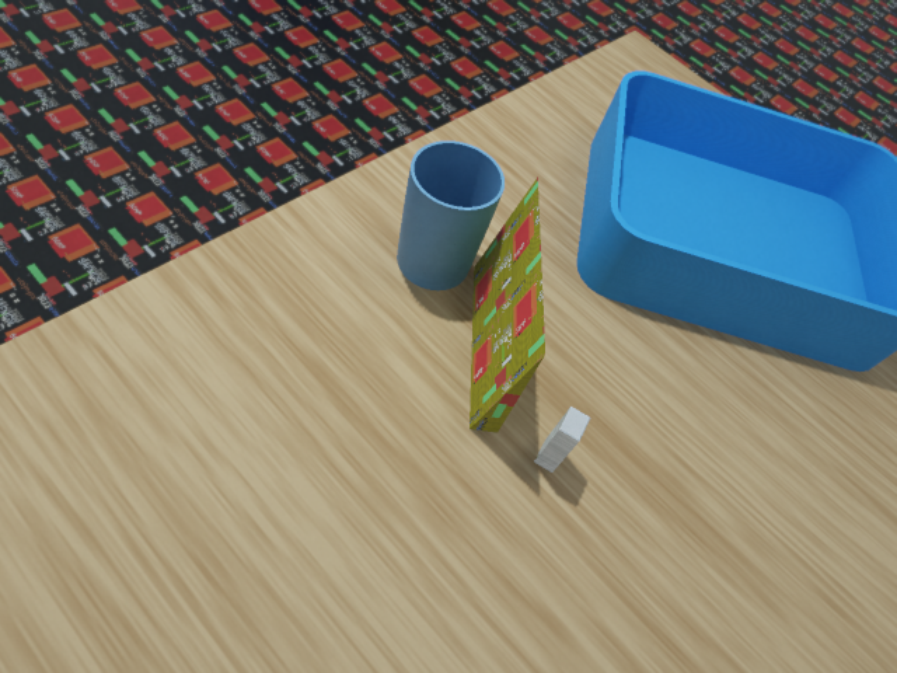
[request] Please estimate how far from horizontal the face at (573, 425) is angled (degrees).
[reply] 0
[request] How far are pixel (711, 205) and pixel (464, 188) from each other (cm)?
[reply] 28
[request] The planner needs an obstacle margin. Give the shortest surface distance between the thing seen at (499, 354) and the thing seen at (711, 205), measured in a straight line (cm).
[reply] 7
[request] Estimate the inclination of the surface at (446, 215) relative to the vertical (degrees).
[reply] 0
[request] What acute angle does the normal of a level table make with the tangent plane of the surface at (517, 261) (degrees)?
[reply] 11
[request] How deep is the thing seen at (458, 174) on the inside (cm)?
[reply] 9
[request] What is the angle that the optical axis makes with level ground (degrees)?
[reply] 55
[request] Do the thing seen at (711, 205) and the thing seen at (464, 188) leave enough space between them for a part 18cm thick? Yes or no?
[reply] No
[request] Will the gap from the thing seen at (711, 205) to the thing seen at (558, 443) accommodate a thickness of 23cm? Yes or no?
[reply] No
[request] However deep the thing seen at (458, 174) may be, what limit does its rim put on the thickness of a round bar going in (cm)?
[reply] 6
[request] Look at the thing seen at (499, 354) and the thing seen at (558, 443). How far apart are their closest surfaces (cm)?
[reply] 3
